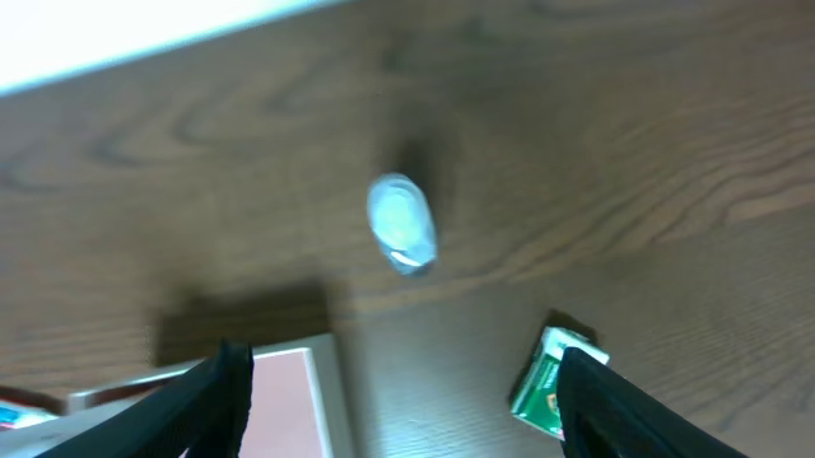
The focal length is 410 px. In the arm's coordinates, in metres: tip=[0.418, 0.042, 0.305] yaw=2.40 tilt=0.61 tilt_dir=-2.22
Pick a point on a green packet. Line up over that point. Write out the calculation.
Green packet: pixel (536, 411)
Where the gripper would land: (425, 319)
Error right in the picture ≈ 0.099 m
Error up in the picture ≈ -0.078 m
Picture right, in the arm's axes = (cos(yaw), sin(yaw)) = (cos(2.40), sin(2.40)) = (-0.737, 0.675)
Picture up, in the arm's axes = (-sin(yaw), cos(yaw)) = (-0.675, -0.737)
Move = error right × picture right + error up × picture up = 0.099 × (-0.737, 0.675) + (-0.078) × (-0.675, -0.737) = (-0.020, 0.124) m
Goal = tip + move = (0.418, 0.042) + (-0.020, 0.124) = (0.398, 0.166) m
Length of the move = √((-0.020)² + 0.124²) = 0.126 m
Already lined up (within 0.02 m)? 0.126 ≥ 0.02, so no
